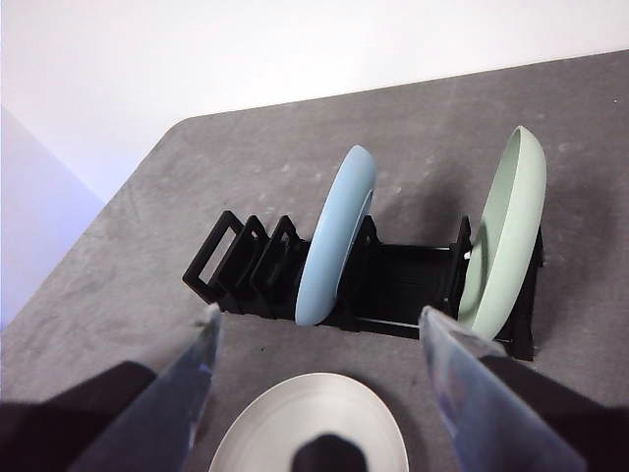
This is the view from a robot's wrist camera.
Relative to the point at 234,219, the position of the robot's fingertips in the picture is lower.
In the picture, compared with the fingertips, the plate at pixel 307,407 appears lower.
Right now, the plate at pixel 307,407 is 13.9 in from the gripper tips.
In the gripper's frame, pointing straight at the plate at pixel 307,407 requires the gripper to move down.
